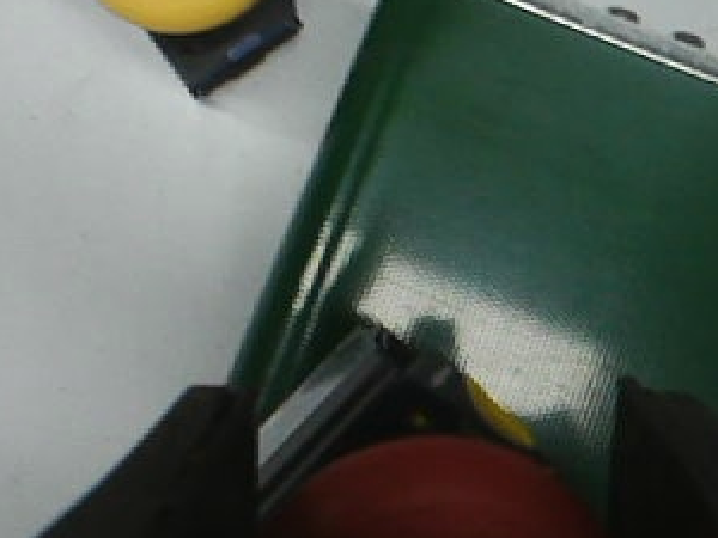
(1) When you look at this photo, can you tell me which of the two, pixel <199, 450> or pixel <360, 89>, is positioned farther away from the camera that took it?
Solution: Pixel <360, 89>.
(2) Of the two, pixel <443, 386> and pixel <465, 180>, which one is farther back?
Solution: Pixel <465, 180>.
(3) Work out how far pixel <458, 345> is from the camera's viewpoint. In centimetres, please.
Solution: 20.8cm.
